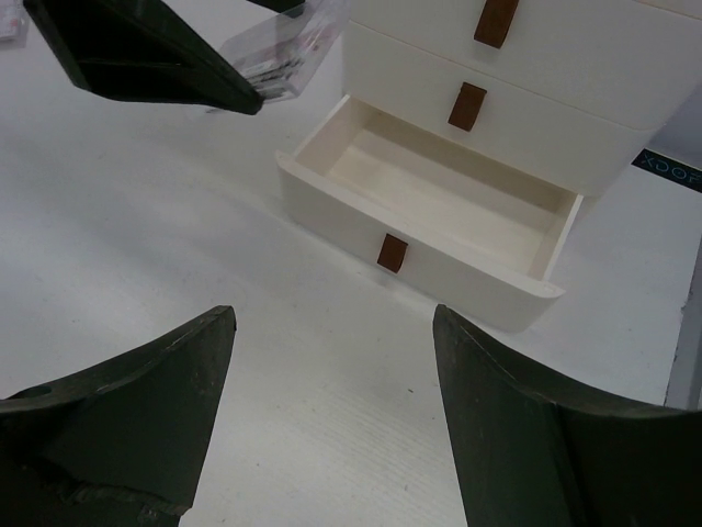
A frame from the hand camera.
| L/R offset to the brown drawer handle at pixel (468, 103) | 10 centimeters to the right |
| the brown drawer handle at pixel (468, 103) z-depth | 35 centimeters |
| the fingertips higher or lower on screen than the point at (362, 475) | higher |
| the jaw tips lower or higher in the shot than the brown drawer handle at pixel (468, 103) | lower |
